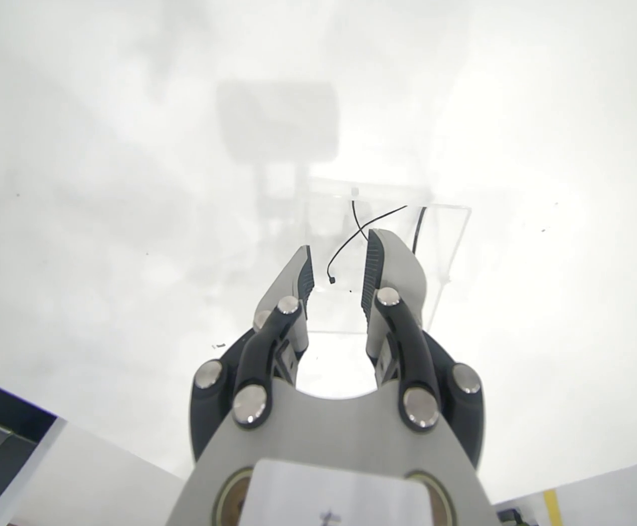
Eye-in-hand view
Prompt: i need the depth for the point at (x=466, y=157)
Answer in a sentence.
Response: It's roughly 13.5cm from the lens.

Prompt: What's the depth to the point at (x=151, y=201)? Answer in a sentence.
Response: It's roughly 15.6cm from the lens.

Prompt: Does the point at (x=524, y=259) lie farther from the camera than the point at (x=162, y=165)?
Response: Yes

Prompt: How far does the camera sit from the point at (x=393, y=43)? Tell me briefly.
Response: 11.0cm, roughly.

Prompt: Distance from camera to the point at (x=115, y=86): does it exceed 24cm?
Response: No

